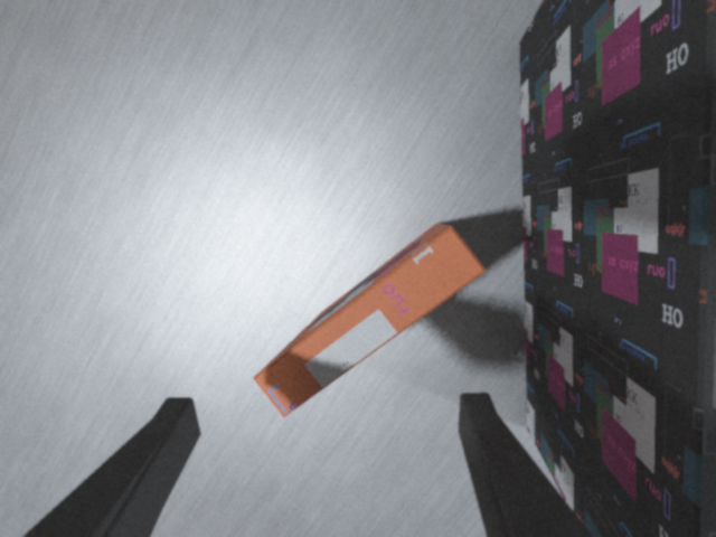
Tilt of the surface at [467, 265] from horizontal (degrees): 0 deg
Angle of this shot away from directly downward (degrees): 10 deg
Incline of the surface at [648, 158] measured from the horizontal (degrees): 90 deg
